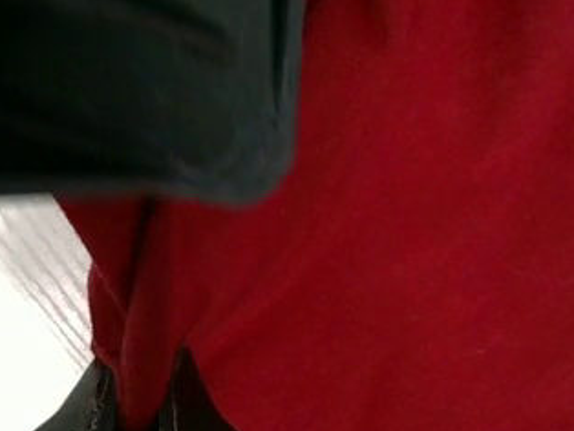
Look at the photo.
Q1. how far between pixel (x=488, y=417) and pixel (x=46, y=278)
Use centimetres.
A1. roughly 14.7 cm

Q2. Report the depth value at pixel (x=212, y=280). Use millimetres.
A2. roughly 183 mm

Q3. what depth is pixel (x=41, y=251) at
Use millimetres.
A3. roughly 202 mm

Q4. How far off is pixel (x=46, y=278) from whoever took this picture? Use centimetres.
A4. roughly 20.6 cm

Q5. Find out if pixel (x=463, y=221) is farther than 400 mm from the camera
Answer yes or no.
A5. no

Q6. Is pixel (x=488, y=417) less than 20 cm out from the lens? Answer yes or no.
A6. no

